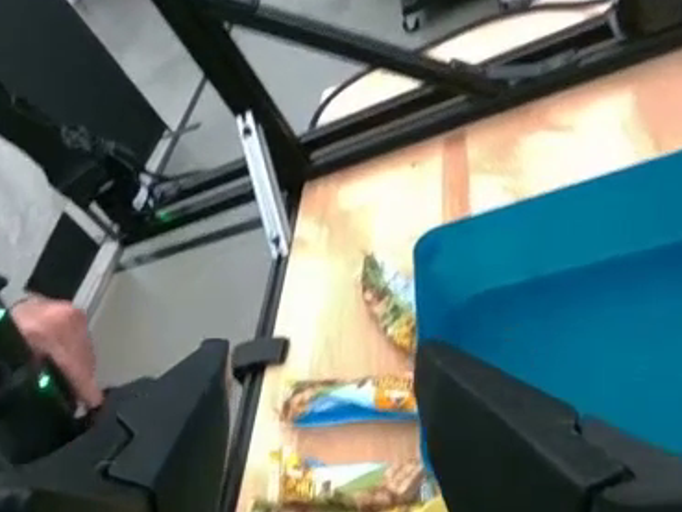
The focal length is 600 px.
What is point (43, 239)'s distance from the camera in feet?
7.732

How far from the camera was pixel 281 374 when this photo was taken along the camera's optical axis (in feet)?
1.643

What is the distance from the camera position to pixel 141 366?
6.602 ft

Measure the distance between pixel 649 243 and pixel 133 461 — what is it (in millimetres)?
427

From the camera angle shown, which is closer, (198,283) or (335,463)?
(335,463)

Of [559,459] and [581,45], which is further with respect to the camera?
[581,45]

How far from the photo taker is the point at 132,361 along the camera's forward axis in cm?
205.3

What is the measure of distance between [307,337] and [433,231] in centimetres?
15.4

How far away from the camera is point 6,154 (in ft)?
7.498

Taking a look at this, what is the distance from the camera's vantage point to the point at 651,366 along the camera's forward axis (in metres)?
0.371

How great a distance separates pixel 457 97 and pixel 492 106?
0.140 ft

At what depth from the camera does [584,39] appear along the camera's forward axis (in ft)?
1.925

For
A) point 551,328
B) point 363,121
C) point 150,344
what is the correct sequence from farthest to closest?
point 150,344, point 363,121, point 551,328

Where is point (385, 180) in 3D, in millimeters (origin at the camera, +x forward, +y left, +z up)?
(616, -42, 76)

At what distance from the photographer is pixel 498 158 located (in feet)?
1.830

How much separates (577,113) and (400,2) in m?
2.474

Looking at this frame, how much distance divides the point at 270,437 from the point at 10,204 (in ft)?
7.258

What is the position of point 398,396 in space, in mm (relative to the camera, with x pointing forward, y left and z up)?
(407, -37, -94)

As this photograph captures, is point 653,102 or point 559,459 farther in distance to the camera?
point 653,102

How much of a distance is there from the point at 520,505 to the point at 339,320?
441mm

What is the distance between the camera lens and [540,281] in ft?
1.468

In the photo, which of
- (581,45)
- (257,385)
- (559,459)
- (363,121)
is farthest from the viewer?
(363,121)

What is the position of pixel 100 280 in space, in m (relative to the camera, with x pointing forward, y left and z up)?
(2.508, 1.056, -0.106)
